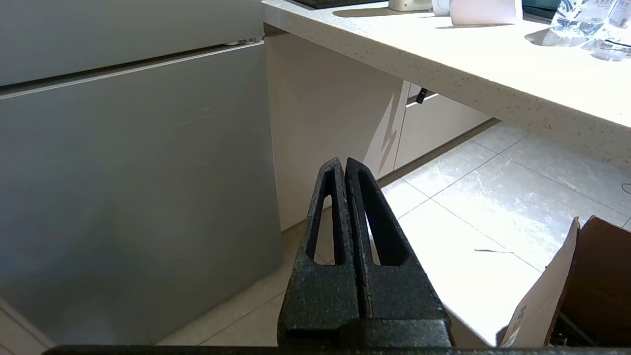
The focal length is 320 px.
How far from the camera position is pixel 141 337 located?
2.652ft

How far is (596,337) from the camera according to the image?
0.76 metres

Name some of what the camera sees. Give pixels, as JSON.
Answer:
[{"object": "floor tiles", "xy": [492, 197]}]
